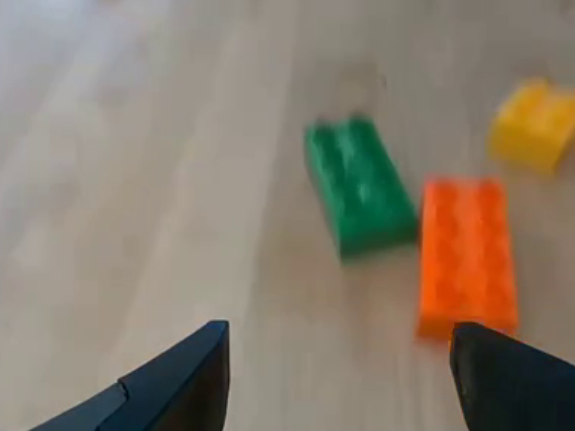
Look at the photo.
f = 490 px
What's the minimum gripper opening that fits around the green block at (359,181)? (in cm)
3
What's the distance to the orange block at (470,250) from the camera position? (in cm)
18
